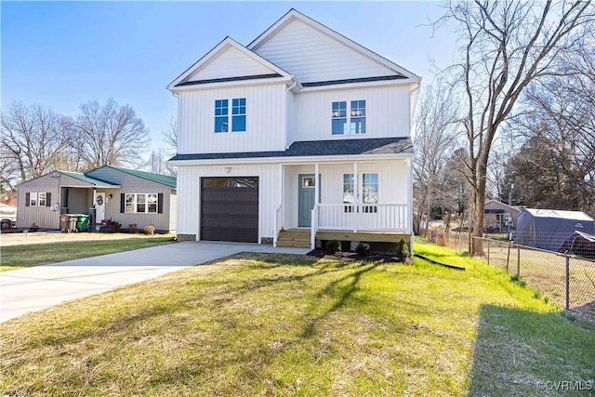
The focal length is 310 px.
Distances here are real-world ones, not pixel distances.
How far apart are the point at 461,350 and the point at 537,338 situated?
1339 mm

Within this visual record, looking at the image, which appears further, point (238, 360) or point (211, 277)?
point (211, 277)

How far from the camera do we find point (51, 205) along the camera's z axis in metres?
20.5

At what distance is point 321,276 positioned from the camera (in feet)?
23.1

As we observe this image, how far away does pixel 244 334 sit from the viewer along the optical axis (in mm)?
3826

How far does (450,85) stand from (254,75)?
1003 cm

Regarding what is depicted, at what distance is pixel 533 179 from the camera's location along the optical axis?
85.2 ft

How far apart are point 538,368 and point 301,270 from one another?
5042 millimetres

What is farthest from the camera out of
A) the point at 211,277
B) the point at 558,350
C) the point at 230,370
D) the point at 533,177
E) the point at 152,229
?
the point at 533,177

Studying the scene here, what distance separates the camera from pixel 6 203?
4322cm

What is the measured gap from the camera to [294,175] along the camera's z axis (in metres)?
12.7

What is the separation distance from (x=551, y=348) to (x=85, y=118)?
46757 mm

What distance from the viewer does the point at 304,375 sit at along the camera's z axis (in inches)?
117

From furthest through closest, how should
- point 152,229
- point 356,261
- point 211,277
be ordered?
point 152,229 → point 356,261 → point 211,277

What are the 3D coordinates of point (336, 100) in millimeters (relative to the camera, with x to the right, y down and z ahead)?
(1594, -4034, 12750)

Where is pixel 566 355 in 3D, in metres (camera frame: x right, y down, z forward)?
(3.14, 1.83, 3.60)

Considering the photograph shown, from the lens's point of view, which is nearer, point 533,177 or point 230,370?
point 230,370

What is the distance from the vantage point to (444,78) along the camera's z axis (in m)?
15.7

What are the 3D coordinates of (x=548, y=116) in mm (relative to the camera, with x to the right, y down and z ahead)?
(15580, -5087, 19188)

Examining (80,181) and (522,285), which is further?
(80,181)

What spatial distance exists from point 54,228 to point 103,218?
2979mm

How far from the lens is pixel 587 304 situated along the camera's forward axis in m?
6.36

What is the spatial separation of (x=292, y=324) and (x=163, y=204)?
59.0ft
